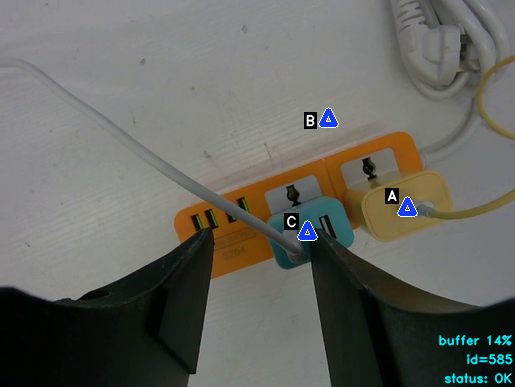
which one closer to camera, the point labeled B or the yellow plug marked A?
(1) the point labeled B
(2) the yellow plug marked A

(2) the yellow plug marked A

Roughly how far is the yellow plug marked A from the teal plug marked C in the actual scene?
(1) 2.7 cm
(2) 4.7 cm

(2) 4.7 cm

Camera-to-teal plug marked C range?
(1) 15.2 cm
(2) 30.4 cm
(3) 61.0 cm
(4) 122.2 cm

(1) 15.2 cm

